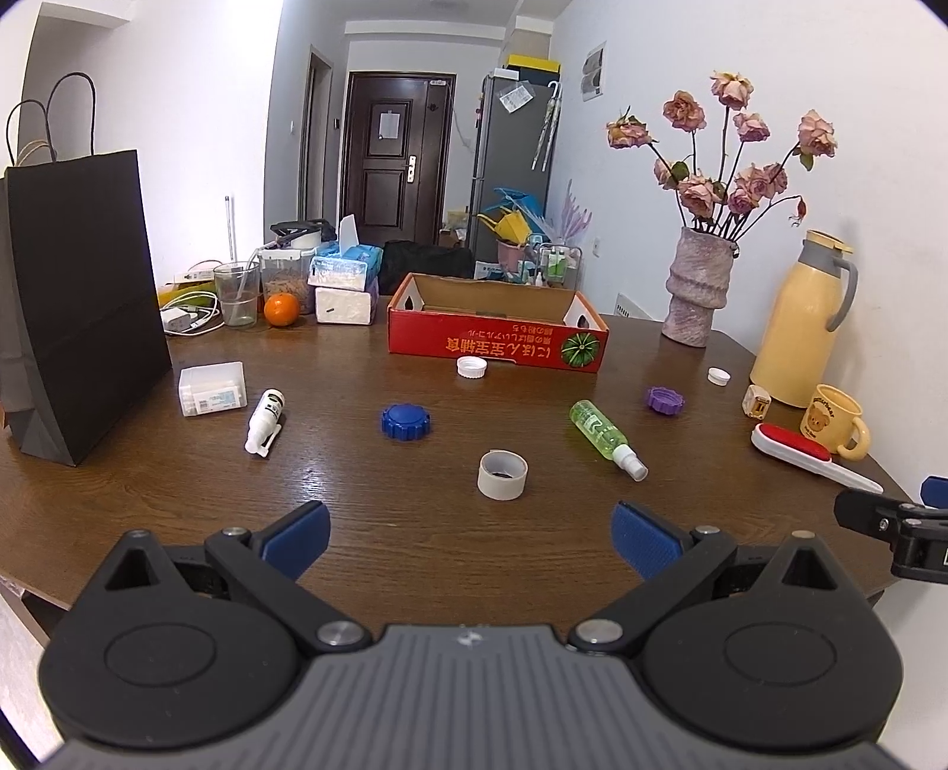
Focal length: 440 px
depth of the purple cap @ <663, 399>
57.4 cm.
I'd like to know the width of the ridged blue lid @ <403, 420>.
5.3 cm.
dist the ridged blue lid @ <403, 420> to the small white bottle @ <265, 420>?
14.8 cm.
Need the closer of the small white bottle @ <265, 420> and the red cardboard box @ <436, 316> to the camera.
The small white bottle.
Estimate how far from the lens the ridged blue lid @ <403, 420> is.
46.9 cm.
